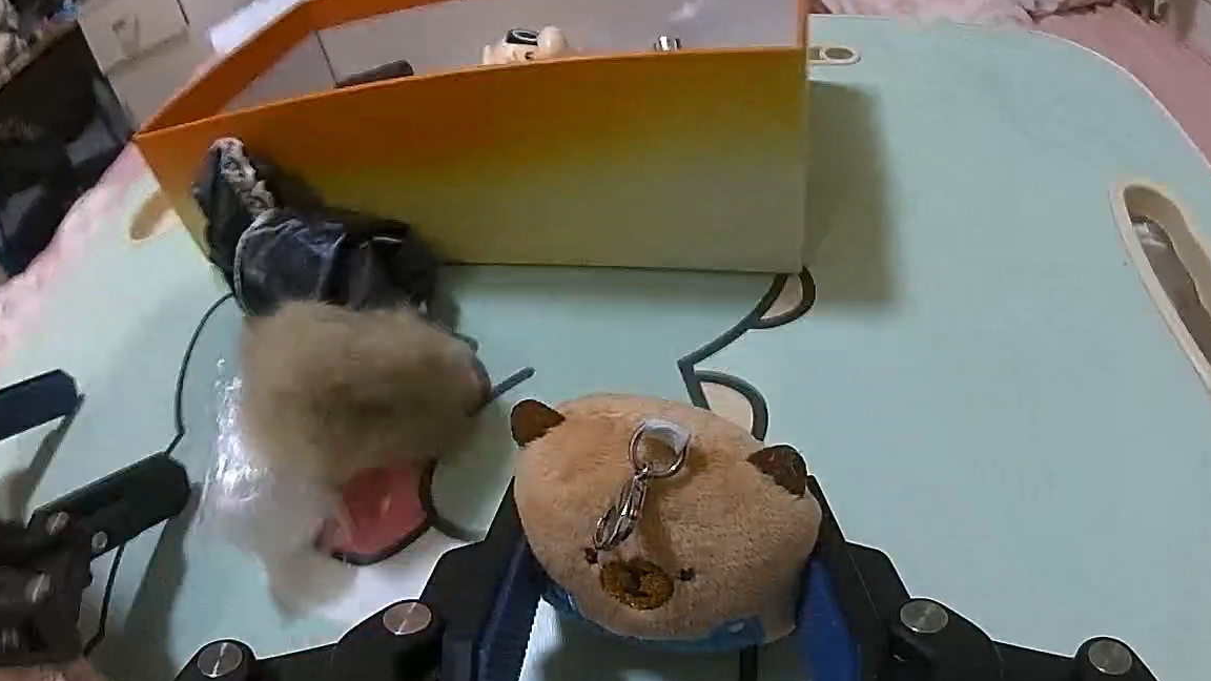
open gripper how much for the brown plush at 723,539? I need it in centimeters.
4.4
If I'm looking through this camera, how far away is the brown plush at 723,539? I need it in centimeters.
8.5
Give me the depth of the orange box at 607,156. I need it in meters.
0.151
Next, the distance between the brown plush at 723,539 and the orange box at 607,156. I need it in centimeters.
9.9
